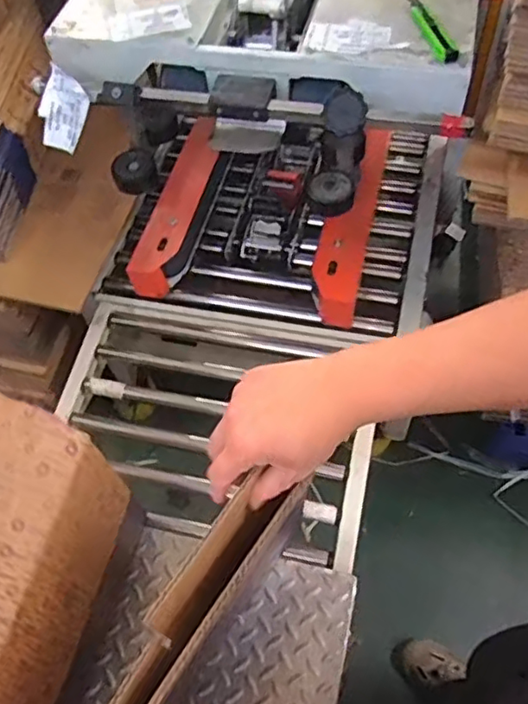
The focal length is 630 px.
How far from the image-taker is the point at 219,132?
1.053 metres

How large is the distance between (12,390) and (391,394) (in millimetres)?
1274

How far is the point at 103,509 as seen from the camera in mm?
877

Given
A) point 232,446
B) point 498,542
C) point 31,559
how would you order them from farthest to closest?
1. point 498,542
2. point 31,559
3. point 232,446

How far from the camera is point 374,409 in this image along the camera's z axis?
45.1 cm

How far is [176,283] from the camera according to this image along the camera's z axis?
126.4cm

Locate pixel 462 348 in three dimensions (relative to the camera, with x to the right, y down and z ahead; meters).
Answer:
(0.133, -0.002, 0.422)

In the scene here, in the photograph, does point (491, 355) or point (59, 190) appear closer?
point (491, 355)

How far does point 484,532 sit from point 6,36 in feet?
4.791

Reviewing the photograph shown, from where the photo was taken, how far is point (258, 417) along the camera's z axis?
47.0 centimetres

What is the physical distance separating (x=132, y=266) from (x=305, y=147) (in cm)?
57.3

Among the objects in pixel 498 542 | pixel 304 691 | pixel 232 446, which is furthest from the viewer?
pixel 498 542

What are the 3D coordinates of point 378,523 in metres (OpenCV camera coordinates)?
(0.264, 0.397, 1.468)

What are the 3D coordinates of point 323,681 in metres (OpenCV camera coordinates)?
(0.087, 0.480, 0.925)

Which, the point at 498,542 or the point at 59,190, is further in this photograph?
the point at 498,542

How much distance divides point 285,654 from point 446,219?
1.033 metres

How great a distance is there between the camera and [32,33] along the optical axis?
1.290 m

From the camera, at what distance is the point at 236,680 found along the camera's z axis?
3.025 feet

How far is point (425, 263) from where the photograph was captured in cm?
129.1

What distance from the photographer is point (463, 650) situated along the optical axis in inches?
52.40

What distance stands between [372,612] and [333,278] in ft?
2.427

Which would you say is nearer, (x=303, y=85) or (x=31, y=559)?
(x=31, y=559)

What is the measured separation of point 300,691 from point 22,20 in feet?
4.342
